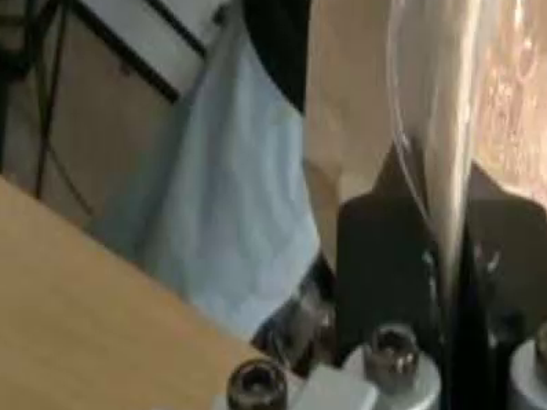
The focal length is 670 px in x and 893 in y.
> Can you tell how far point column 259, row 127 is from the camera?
The camera is 45.2 inches from point column 259, row 127.
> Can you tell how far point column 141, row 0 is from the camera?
The camera is 109.0 inches from point column 141, row 0.
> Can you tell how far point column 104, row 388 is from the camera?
The camera is 23.2 inches from point column 104, row 388.
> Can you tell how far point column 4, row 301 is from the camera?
The camera is 22.0 inches from point column 4, row 301.
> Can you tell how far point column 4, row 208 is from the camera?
The camera is 24.3 inches from point column 4, row 208.
